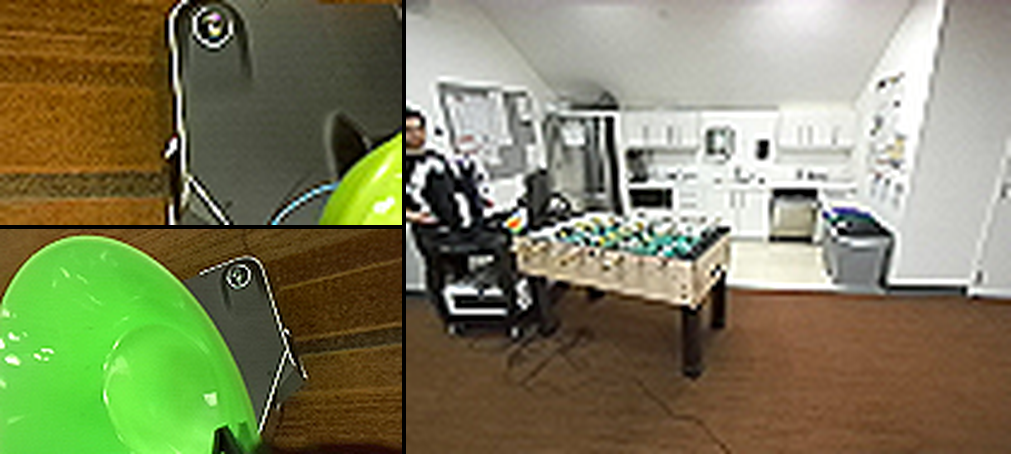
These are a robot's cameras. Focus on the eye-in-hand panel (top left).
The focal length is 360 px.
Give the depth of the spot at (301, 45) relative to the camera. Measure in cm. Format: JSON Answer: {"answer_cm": 50.4}
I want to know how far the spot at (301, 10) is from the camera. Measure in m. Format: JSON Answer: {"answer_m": 0.519}
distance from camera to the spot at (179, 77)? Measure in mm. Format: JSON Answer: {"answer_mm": 464}
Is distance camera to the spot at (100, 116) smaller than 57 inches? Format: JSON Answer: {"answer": true}
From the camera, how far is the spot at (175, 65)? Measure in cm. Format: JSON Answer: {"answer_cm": 46.8}
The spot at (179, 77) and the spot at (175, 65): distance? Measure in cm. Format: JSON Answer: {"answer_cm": 1.7}
